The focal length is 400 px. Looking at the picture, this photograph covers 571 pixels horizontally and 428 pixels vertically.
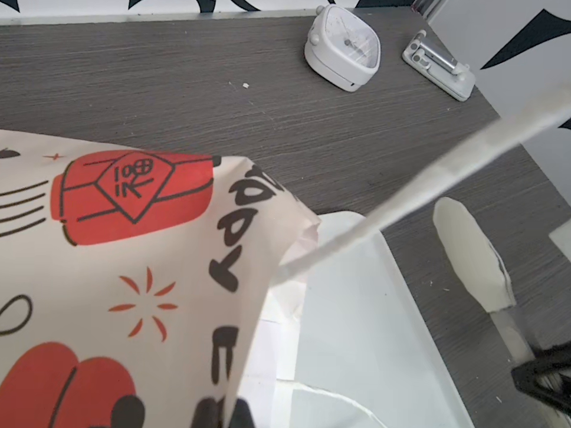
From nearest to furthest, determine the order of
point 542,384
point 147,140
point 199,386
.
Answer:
point 199,386 < point 542,384 < point 147,140

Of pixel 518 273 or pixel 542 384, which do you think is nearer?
pixel 542 384

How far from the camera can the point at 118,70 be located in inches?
15.31

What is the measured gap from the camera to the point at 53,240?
0.16m

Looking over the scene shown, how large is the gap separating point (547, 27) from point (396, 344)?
518mm

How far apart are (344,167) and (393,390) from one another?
215 mm

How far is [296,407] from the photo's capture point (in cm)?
31.6

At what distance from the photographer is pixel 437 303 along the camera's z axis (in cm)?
42.7

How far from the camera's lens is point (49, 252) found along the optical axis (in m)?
0.16

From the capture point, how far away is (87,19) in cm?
41.7

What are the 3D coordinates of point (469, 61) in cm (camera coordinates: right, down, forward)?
(30.3, -24.5, 73.0)

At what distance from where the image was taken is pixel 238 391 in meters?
0.10

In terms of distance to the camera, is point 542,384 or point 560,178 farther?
point 560,178

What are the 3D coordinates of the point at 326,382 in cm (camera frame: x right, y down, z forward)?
(3.0, 12.7, 33.5)

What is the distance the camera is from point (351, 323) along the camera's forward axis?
37.0cm

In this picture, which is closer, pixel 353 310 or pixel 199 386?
pixel 199 386

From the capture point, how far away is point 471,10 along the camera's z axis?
2.310 ft

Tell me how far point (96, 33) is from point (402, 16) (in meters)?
0.49

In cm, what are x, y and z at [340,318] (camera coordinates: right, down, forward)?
(4.5, 8.6, 36.8)

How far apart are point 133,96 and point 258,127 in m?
0.14

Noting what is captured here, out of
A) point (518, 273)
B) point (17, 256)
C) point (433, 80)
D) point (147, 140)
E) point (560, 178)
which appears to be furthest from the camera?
point (560, 178)

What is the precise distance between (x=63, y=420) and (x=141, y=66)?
1.187ft
